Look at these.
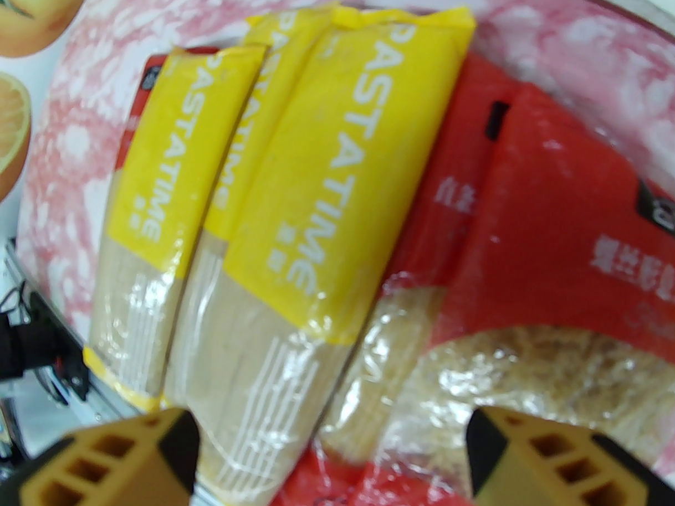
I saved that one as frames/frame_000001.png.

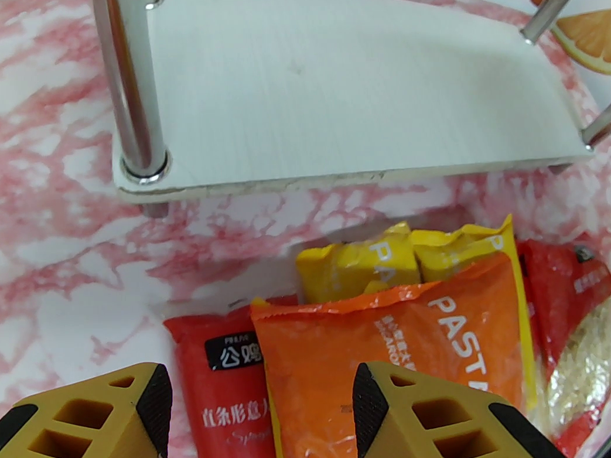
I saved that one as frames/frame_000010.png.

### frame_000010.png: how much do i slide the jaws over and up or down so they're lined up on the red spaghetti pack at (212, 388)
Left: 0.019 m, down: 0.116 m

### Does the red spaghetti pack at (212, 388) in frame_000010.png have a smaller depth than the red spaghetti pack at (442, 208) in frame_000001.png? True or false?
False

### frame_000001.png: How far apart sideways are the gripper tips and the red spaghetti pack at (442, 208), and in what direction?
Right: 0.043 m

